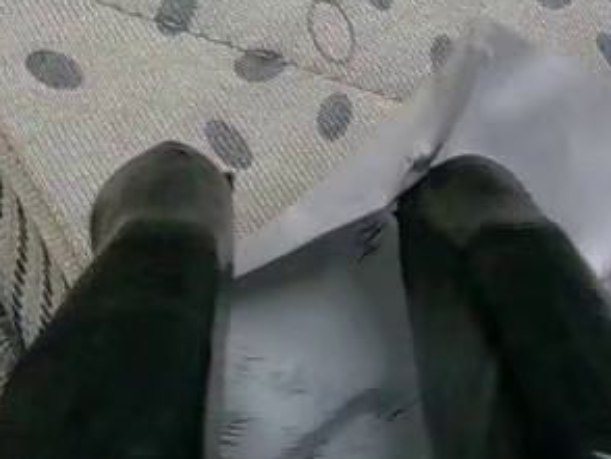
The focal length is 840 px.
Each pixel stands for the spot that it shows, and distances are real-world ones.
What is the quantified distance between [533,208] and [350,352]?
0.028 metres

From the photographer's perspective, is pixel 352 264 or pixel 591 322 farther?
pixel 352 264

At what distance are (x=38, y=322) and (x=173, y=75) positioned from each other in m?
0.037

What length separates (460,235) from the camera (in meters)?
0.085

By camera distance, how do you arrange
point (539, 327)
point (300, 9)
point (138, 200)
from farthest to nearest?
point (300, 9)
point (138, 200)
point (539, 327)

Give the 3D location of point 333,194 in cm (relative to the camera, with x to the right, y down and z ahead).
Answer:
(0.4, -0.5, 11.6)

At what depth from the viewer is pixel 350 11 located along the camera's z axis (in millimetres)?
124

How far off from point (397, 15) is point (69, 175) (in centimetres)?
5.5

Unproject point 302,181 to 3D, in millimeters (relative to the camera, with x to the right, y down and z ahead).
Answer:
(-1, -6, 114)

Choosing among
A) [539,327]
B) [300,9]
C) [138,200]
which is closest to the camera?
[539,327]

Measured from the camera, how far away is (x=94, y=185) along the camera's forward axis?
0.341 feet

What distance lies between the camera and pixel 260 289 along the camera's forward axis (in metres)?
0.108

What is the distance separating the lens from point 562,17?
137 mm

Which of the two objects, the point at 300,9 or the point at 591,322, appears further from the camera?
the point at 300,9

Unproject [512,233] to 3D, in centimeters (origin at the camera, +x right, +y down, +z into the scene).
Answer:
(2.0, 0.0, 8.3)

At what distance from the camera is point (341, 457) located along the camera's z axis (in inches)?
3.97

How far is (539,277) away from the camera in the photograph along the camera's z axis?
73 mm

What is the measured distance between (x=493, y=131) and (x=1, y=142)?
0.071 meters

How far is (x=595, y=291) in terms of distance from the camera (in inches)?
2.88

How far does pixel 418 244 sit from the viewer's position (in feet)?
0.315

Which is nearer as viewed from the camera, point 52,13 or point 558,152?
point 52,13
